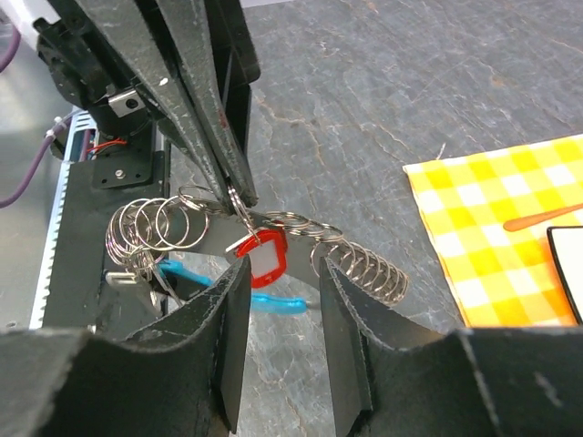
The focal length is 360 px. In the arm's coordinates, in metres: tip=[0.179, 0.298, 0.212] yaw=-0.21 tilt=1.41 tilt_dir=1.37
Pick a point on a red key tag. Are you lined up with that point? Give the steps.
Red key tag: pixel (266, 252)
Spot straight below the gripper: (294, 357)
Offset right in the image ≈ -0.010 m
Offset up in the image ≈ 0.012 m
Image right, in the arm's axes = (cos(yaw), sin(yaw)) = (cos(-0.21), sin(-0.21)) = (0.978, -0.208)
Image up, in the arm's axes = (-sin(yaw), cos(yaw)) = (0.208, 0.978)
Move = offset right * image right + offset up * image up = -0.010 * (0.978, -0.208) + 0.012 * (0.208, 0.978) = (-0.007, 0.014) m
New position = tip + move = (0.179, 0.298) + (-0.007, 0.014) = (0.172, 0.312) m
Length of the move = sqrt((-0.007)^2 + 0.014^2) = 0.016 m
Lined up (within 0.02 m)? 0.016 < 0.02, so yes
